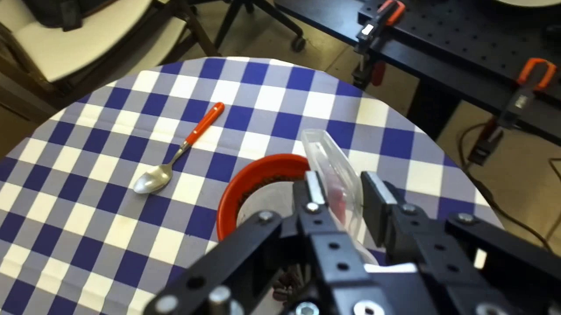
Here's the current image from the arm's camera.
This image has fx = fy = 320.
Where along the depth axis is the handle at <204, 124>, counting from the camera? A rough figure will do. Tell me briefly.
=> It's about 53 cm away.
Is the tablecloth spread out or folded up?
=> The tablecloth is spread out over the table.
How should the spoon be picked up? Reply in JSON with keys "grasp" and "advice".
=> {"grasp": "handle", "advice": "Close the gripper across the narrow handle and lift straight up."}
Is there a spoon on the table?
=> Yes, there is a spoon on the table.
